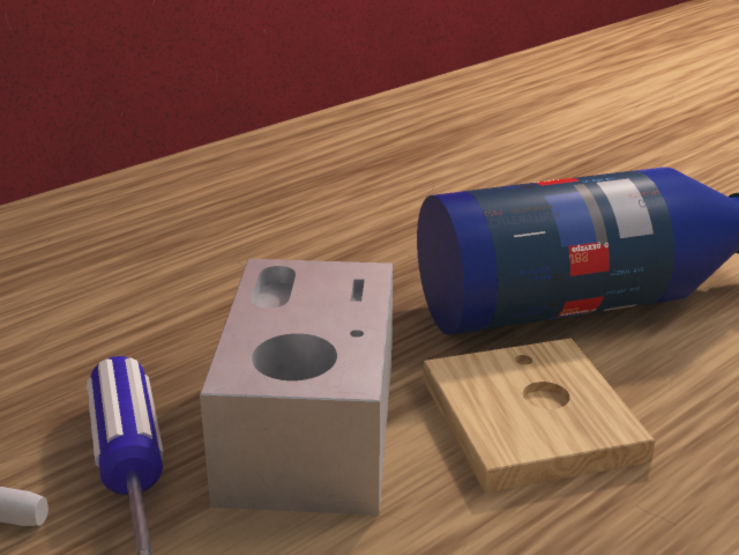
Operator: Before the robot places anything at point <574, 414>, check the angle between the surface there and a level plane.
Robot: Approximately 0 deg.
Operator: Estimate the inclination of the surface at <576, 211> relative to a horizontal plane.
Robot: Approximately 31 deg.
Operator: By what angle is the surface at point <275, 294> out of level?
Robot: Approximately 0 deg.
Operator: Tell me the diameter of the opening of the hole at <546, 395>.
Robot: Approximately 2 centimeters.
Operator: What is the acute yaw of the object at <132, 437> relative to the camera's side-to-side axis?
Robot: Approximately 73 deg.
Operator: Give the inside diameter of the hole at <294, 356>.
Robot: Approximately 3 centimeters.
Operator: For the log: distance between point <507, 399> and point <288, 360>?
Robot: Approximately 9 centimeters.
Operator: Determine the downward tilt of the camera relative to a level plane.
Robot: Approximately 29 deg.
